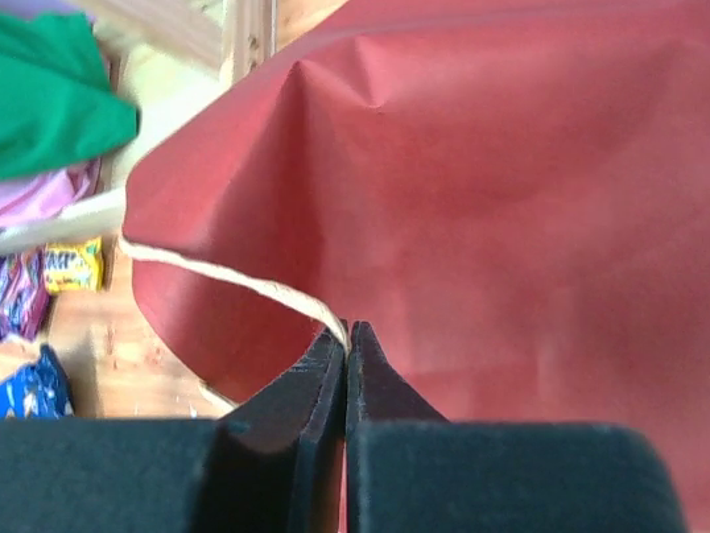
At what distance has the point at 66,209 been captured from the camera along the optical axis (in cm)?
58.5

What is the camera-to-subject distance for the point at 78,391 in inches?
24.13

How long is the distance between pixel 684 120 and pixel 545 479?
0.198 meters

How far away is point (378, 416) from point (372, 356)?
0.102 feet

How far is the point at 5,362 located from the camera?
731 millimetres

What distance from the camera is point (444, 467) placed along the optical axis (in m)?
0.031

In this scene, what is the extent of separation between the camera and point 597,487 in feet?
0.099

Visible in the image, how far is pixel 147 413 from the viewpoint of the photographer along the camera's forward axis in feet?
1.750

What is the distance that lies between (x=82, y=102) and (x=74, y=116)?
0.020 m

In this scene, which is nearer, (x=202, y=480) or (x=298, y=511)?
(x=202, y=480)

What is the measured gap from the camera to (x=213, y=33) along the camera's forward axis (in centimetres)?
44.9

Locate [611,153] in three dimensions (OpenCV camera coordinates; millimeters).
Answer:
(96, -42, 187)

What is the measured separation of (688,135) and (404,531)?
7.98 inches

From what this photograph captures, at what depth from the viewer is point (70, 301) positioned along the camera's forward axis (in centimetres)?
65.2

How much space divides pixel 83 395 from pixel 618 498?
0.679 m

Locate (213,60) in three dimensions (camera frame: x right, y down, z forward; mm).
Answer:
(-123, -179, 447)

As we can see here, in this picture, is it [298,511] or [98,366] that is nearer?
[298,511]

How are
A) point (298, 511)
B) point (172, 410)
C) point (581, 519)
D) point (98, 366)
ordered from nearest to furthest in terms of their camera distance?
point (581, 519), point (298, 511), point (172, 410), point (98, 366)

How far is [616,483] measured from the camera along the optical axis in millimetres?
30

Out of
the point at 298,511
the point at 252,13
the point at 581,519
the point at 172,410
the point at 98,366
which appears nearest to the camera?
the point at 581,519

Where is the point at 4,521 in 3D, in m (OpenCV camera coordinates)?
(-0.020, 0.015, 0.030)

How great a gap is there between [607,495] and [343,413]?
2.14 inches
